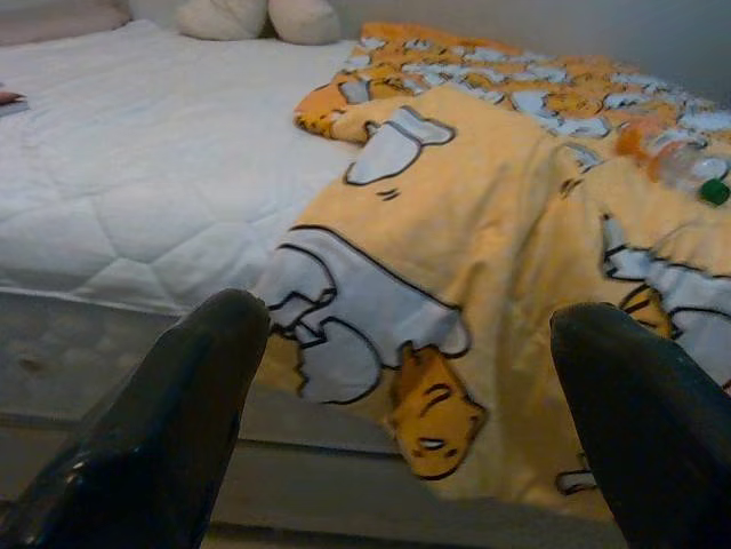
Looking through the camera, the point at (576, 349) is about 9 cm away.
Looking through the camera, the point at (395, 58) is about 119 cm away.
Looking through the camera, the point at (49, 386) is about 60 cm away.
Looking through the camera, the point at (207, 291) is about 50 cm away.
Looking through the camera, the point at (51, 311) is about 52 cm away.
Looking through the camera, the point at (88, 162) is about 59 cm away.
